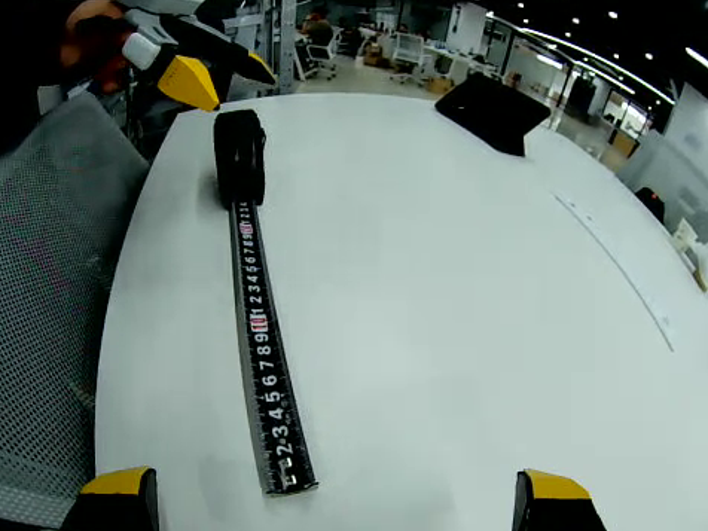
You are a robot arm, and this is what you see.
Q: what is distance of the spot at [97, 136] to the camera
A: 270 mm.
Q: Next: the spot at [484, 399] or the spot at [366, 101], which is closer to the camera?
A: The spot at [484, 399].
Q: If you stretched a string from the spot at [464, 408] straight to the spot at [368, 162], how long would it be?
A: 286 mm.
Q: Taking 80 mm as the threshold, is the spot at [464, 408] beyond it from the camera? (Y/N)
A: Y.
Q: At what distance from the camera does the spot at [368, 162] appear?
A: 360 mm.
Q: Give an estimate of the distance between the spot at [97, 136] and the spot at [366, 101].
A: 494 mm.
